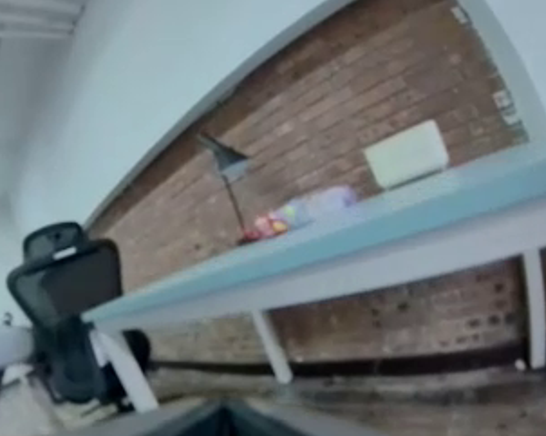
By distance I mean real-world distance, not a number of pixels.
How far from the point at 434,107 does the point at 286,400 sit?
1.30m

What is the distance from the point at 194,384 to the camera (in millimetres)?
1492

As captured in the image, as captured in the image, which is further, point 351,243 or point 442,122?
point 442,122

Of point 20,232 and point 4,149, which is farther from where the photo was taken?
point 20,232

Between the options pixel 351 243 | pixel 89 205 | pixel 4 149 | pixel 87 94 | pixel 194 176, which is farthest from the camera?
pixel 4 149

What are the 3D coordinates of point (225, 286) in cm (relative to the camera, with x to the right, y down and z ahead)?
(-6.3, 9.1, 35.0)

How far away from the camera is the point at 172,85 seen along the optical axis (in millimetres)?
1185

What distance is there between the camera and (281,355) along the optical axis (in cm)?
124.0

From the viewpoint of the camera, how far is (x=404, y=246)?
24.3 cm

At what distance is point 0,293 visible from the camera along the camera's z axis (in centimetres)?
283.6

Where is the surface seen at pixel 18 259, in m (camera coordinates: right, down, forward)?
(-4.075, 0.529, 3.211)

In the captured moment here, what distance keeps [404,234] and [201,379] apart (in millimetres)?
1784

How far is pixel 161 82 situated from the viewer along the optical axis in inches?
47.77

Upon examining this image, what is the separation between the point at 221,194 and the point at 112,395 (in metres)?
1.07

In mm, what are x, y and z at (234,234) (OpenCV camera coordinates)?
(-189, 78, 1323)

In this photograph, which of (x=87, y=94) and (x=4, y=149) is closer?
(x=87, y=94)

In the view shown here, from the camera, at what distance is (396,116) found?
90.9cm

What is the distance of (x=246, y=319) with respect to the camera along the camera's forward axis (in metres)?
1.37

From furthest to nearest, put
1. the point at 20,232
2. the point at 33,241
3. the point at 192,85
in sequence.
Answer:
1. the point at 20,232
2. the point at 192,85
3. the point at 33,241

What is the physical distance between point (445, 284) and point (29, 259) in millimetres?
1606

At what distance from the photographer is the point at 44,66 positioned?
6.139 ft

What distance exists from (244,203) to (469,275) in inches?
37.08

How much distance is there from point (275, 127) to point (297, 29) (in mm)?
381
